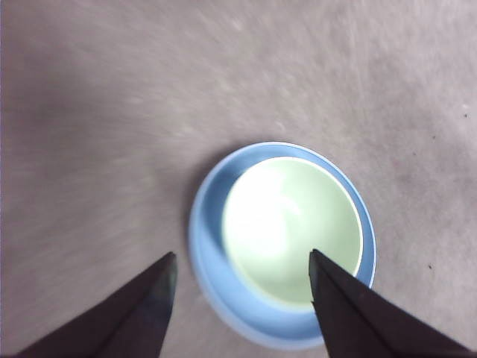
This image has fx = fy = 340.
Prompt: pointing line of jaws within 2 inches of the bowl near 292,229
A. No
B. Yes
Response: A

Prompt: how far do the fingers have to go forward to get to the bowl near 292,229
A. 8.5 inches
B. 4.7 inches
C. 15.4 inches
Response: A

